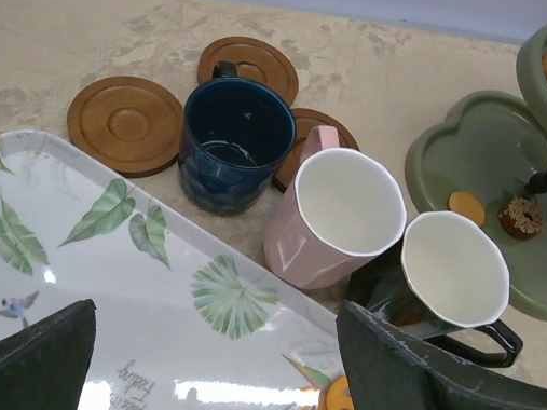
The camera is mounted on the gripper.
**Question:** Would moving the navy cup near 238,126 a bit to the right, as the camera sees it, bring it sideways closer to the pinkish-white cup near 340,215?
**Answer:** yes

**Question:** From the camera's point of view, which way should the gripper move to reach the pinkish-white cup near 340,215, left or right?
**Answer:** right

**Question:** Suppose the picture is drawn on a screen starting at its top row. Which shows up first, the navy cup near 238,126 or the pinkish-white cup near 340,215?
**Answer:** the navy cup

